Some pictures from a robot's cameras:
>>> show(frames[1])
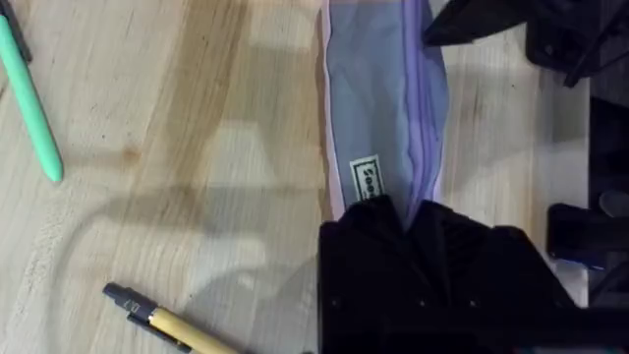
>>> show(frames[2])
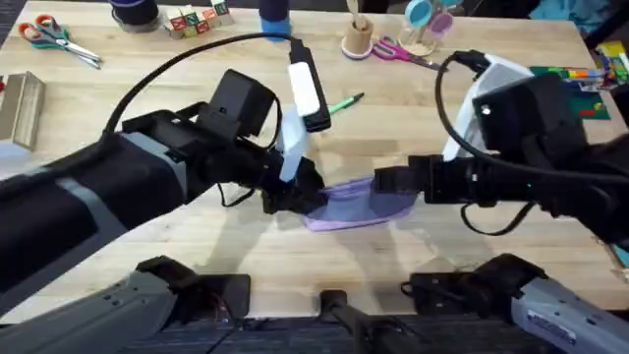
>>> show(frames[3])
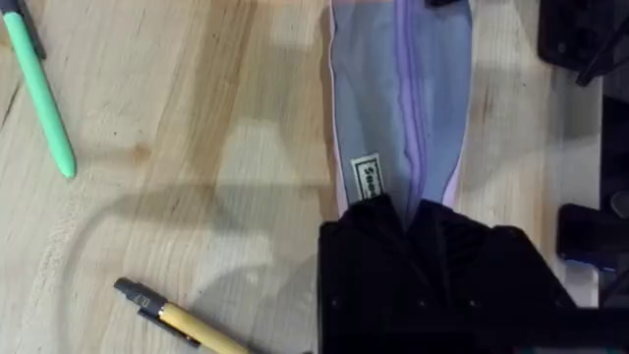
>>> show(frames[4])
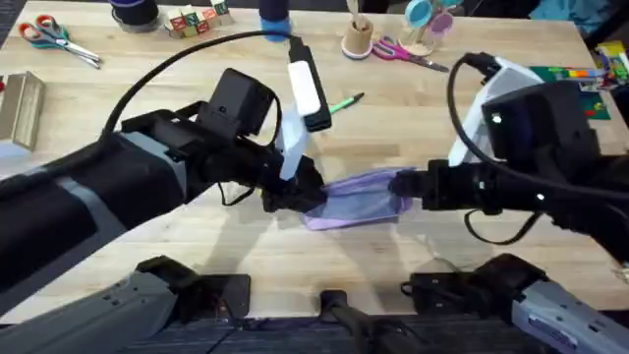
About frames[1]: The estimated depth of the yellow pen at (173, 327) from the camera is 21.8 cm.
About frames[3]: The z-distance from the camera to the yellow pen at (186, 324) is 22.1 cm.
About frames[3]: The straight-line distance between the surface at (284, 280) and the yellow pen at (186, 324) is 6.6 cm.
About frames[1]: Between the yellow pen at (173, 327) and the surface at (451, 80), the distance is 27.8 cm.
